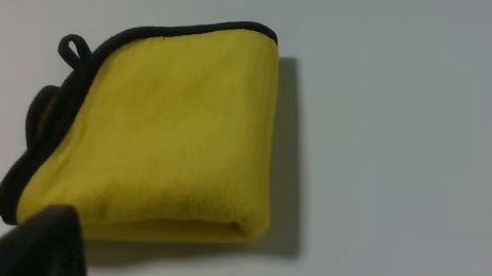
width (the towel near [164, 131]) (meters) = 0.155
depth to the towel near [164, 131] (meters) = 0.395
